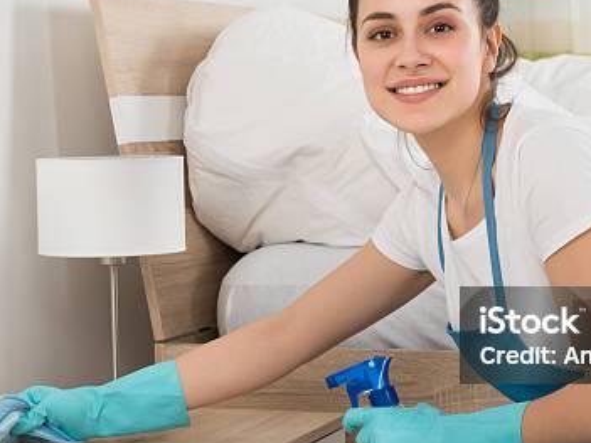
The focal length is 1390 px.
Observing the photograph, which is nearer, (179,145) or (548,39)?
(179,145)

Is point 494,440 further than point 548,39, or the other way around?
point 548,39

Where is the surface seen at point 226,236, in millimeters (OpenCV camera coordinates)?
(-114, 25, 2310)

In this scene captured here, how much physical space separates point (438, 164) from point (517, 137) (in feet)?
0.38

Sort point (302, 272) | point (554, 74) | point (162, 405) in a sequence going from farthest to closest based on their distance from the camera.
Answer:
point (554, 74), point (302, 272), point (162, 405)

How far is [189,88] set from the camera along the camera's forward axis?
2.28m

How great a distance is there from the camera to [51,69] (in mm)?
2161

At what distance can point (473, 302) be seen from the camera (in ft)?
5.04

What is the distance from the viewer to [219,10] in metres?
2.49

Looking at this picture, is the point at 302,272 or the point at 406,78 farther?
the point at 302,272

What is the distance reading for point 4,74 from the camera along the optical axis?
6.70 ft

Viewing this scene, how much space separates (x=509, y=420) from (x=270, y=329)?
381 millimetres

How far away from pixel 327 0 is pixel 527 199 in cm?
192

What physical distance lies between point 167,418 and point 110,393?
0.08m

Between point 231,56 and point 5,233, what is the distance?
47cm

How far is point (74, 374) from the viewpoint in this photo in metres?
2.22

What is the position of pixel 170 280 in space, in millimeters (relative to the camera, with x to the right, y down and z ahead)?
(-194, 92, 2183)

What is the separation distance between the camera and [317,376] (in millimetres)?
2087

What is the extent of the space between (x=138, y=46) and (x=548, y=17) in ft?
6.53

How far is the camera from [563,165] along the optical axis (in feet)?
4.49

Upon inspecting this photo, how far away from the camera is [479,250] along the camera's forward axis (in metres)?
1.49

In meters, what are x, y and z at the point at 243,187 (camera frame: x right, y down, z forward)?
(-0.08, -0.05, 2.23)

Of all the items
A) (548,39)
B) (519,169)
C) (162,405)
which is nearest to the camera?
(519,169)
